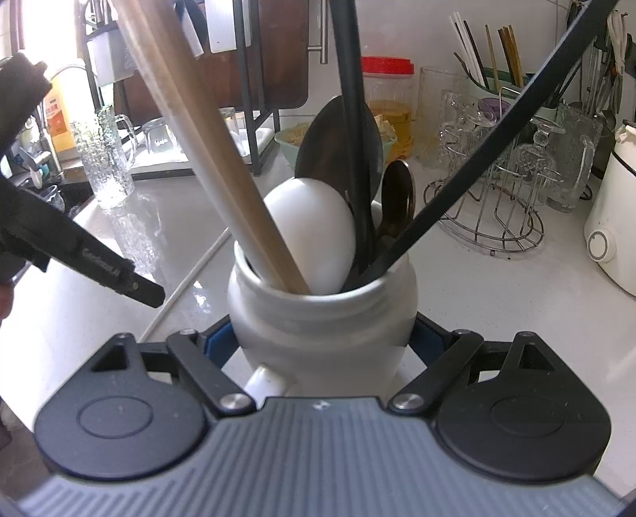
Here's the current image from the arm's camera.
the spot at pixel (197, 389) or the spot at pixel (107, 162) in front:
the spot at pixel (197, 389)
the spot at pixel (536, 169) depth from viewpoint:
28 cm
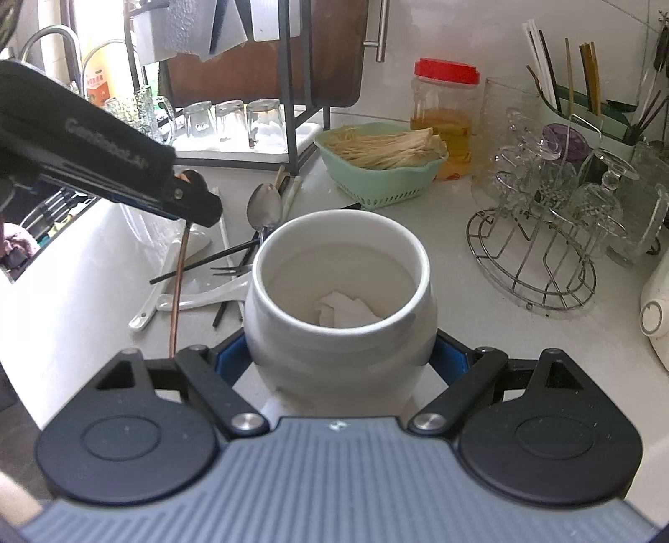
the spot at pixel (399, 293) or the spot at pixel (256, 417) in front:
the spot at pixel (256, 417)
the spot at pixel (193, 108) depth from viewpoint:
45 cm
